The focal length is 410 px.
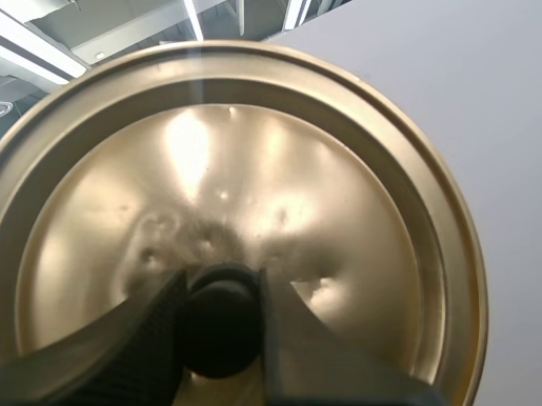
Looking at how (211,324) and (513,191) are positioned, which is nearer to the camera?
(211,324)

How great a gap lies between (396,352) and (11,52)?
76.62 inches

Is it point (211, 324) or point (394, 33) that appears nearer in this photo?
point (211, 324)

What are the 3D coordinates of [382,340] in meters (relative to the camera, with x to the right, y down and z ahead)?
(0.040, 0.049, 0.148)

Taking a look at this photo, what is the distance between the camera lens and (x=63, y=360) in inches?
2.78

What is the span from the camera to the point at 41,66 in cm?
176.6

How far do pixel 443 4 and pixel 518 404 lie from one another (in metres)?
0.440

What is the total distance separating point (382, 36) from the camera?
439 mm

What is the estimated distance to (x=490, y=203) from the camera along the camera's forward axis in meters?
0.430

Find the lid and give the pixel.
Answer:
(344,197)

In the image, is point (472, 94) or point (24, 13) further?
point (24, 13)

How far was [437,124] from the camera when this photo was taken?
1.418 ft

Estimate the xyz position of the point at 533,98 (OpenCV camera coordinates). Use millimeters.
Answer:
(281, -112, 431)

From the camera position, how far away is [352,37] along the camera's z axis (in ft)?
1.432

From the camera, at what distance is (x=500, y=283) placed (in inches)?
16.99

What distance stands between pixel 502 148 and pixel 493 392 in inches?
10.17

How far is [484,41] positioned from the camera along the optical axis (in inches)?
17.28

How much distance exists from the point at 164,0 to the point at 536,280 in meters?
2.936
